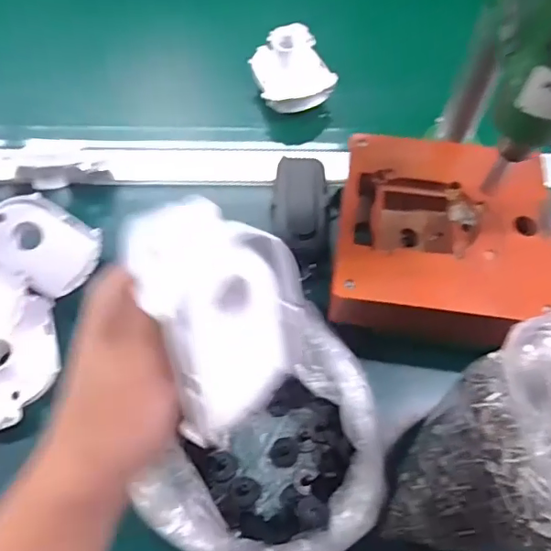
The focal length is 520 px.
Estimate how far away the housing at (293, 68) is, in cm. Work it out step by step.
Edge pixels: (271, 31), (316, 107)
True size: about 8.9 cm
Apparent size = sqrt((316 - 271)^2 + (107 - 31)^2) = 88 px
Depth = focal length * true size / apparent size = 520 * 8.9 / 88 = 52.6 cm
